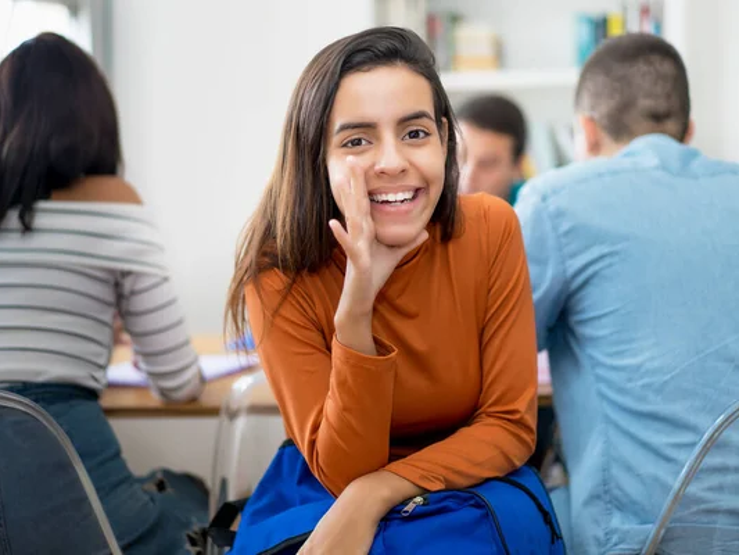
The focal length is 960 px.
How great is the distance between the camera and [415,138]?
4.54ft

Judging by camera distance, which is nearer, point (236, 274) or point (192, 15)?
point (236, 274)

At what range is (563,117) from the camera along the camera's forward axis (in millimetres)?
3721

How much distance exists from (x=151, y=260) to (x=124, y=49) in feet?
6.41

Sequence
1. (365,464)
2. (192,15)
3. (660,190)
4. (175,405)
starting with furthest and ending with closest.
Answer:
(192,15) > (175,405) > (660,190) > (365,464)

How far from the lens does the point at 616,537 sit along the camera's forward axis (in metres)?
1.48

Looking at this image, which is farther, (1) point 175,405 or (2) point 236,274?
(1) point 175,405

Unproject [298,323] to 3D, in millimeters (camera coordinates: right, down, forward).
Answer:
(-102, 67, 1384)

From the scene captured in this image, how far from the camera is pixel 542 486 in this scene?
4.55ft

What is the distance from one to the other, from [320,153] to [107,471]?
0.75 metres

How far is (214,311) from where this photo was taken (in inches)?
140

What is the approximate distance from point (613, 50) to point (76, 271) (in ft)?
3.70

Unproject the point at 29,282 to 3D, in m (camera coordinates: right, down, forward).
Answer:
(-0.60, 0.01, 1.70)

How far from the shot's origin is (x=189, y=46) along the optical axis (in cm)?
354

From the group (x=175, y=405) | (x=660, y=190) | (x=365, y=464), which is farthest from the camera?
(x=175, y=405)

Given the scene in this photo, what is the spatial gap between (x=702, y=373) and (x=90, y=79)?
123 centimetres

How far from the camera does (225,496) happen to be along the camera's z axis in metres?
1.88

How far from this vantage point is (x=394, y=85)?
4.43 ft

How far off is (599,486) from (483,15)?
259 cm

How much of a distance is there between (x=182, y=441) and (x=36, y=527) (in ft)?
6.22

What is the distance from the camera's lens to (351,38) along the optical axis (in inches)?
54.1

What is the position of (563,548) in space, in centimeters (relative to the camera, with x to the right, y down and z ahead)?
(27, 38, 135)

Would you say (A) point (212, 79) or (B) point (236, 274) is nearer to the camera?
(B) point (236, 274)
